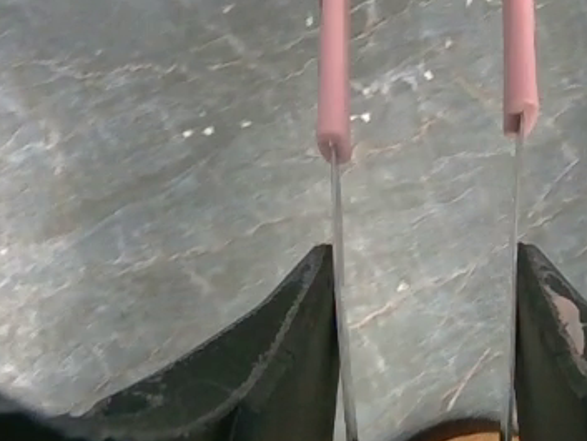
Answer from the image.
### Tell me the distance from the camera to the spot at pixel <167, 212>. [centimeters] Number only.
27.8

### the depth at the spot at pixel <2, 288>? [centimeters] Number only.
27.2

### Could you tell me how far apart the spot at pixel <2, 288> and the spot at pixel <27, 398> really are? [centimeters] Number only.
4.2

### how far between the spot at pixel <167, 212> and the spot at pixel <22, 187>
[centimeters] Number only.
4.8

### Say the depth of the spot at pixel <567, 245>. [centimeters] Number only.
32.3

